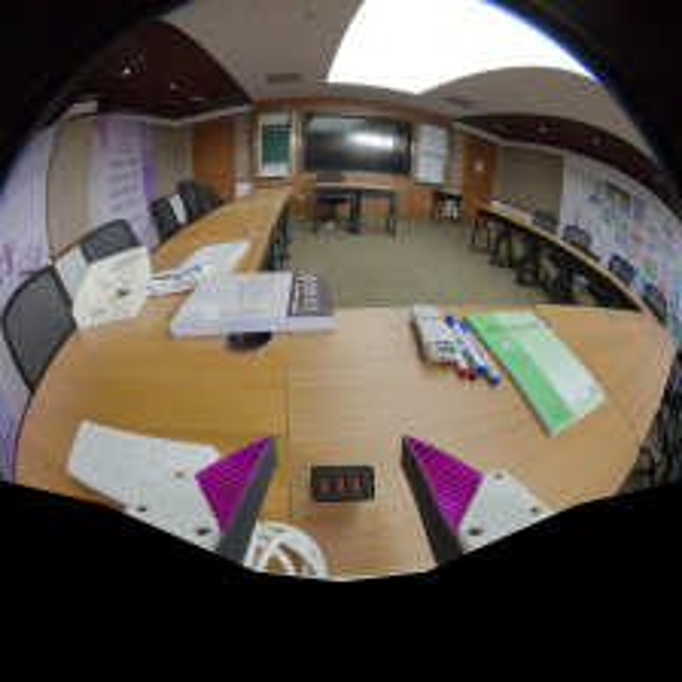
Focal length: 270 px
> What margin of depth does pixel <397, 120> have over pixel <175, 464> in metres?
3.89
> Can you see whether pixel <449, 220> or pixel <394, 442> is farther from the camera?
pixel <449, 220>
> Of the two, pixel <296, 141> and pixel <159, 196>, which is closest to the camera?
pixel <159, 196>
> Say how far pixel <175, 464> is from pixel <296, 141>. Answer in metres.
5.79
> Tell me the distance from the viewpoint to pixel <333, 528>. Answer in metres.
0.19
